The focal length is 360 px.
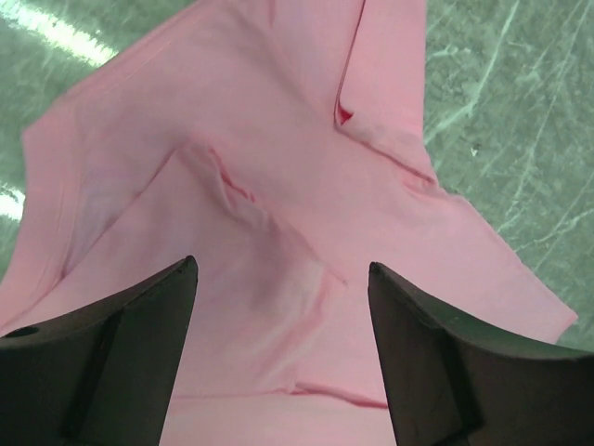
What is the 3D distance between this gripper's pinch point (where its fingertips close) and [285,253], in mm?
120

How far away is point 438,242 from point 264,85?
0.22 m

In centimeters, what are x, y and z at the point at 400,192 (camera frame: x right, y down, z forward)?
(8.8, -2.7, 30.4)

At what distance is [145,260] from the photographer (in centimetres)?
22.4

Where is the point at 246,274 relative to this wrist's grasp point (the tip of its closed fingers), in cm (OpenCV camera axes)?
(-2.9, 1.7, 11.1)

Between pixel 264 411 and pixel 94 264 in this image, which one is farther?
pixel 264 411

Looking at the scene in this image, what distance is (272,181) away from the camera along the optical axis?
0.814 feet

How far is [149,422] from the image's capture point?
0.344ft

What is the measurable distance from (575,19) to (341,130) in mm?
280

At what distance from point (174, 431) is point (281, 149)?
224 millimetres

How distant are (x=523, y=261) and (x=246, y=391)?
0.35 metres

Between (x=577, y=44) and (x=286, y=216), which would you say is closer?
(x=286, y=216)

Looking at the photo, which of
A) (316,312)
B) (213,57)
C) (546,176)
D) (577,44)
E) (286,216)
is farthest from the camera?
(546,176)

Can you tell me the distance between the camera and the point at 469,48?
29.4 cm

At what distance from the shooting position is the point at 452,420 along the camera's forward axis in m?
0.07

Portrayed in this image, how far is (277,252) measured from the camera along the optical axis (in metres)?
0.27

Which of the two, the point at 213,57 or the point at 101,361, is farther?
the point at 213,57

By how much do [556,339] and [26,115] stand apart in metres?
0.67

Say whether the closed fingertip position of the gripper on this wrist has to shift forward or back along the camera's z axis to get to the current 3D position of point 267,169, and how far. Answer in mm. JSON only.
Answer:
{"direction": "forward", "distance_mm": 95}

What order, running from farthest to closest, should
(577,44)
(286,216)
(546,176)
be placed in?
(546,176)
(577,44)
(286,216)

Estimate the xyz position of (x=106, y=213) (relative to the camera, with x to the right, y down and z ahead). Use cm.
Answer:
(-10.8, -0.7, 20.7)

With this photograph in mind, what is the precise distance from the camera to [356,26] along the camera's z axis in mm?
244

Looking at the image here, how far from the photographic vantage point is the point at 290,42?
226mm

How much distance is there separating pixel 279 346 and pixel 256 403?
54 mm

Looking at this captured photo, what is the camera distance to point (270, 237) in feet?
0.85

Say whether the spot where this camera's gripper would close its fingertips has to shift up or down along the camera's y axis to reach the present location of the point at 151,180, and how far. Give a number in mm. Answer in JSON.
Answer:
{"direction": "up", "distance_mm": 44}

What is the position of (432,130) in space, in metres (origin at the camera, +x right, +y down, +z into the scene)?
(0.115, -0.079, 0.302)
